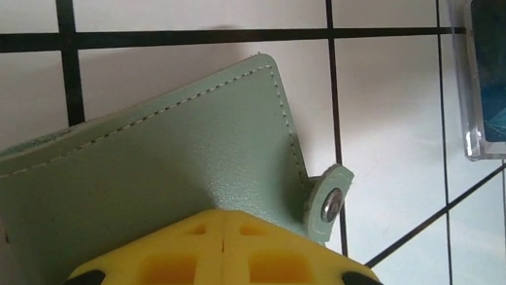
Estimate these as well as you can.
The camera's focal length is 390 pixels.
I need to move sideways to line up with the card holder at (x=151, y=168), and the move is 0.6 inches left.
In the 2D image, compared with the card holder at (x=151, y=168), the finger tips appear lower.
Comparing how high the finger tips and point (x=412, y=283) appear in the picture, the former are higher.
